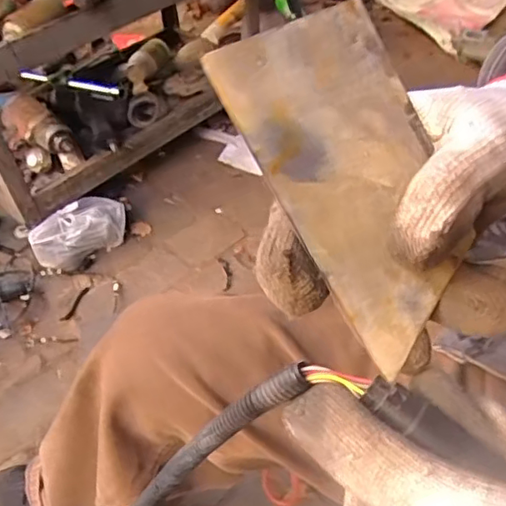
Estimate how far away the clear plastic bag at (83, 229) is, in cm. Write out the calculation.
Edge pixels: (35, 258), (125, 207)
Real size ≈ 20.6 cm
Apparent size = √((125 - 35)² + (258 - 207)²) = 103 px
Focal length ≈ 580 px
Depth = focal length · real size / apparent size = 580 · 20.6 / 103 = 116.0 cm
